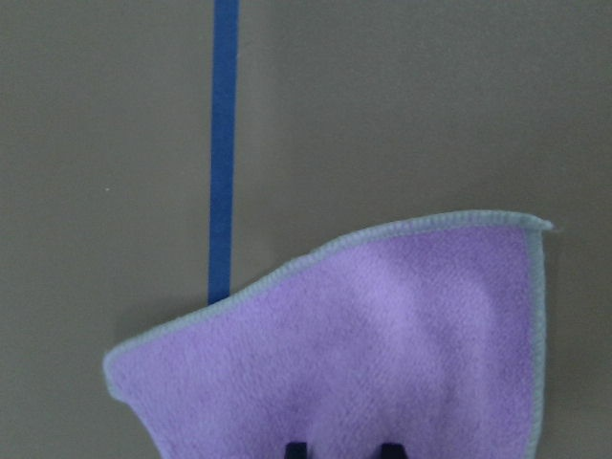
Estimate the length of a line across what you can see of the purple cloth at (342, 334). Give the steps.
True size ~ 16.6 cm
Endpoints: (143, 334), (543, 334)
Size in pixels = 543 - 143 = 400 px
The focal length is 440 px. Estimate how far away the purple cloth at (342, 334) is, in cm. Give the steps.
Distance = focal length * true size / size in pixels = 440 * 16.6 / 400 = 18.3 cm
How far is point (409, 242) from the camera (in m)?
0.173
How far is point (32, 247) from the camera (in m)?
0.210
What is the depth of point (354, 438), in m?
0.165
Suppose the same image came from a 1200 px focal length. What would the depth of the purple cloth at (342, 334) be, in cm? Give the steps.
Distance = focal length * true size / size in pixels = 1200 * 16.6 / 400 = 49.8 cm
